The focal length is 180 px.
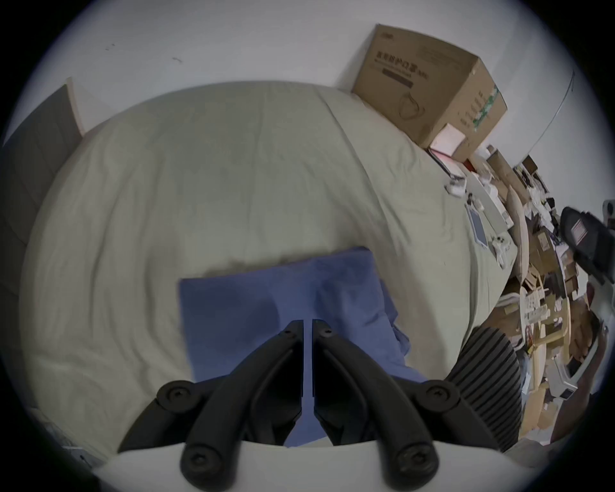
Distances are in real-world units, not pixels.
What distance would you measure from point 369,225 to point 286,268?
15.1cm

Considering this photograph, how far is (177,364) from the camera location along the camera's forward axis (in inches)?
5.19

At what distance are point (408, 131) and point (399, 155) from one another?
0.998 feet

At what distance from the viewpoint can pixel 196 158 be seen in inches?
10.58

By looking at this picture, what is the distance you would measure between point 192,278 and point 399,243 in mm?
300

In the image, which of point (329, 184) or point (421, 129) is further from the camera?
point (421, 129)

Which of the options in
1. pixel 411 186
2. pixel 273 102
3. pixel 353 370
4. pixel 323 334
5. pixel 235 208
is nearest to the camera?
pixel 353 370

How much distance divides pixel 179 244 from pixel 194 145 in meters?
0.234

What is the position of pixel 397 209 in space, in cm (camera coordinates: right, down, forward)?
(17.1, -7.1, 31.6)

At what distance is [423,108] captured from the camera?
1.580 feet

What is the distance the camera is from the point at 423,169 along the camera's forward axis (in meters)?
0.455

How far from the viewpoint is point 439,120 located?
17.72 inches

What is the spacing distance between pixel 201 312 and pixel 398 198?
15.00 inches

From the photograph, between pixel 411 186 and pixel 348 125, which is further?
pixel 348 125

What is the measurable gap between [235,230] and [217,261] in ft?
0.152

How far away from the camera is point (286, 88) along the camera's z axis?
22.41 inches

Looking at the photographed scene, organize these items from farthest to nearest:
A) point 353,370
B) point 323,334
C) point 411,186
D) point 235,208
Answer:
point 411,186, point 235,208, point 323,334, point 353,370

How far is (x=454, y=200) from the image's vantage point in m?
0.431

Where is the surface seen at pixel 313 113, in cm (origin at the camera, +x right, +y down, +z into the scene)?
(1.6, -39.8, 45.2)

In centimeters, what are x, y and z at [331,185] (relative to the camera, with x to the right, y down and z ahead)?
(4.1, -10.6, 30.0)

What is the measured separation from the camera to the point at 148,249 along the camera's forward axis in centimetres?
17.9

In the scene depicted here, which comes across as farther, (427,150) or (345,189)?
(427,150)

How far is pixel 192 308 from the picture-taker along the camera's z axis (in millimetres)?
160
